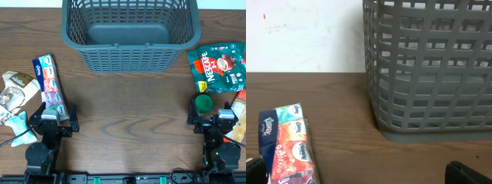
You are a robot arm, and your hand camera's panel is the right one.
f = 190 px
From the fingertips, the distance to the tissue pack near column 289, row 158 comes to 162 mm.
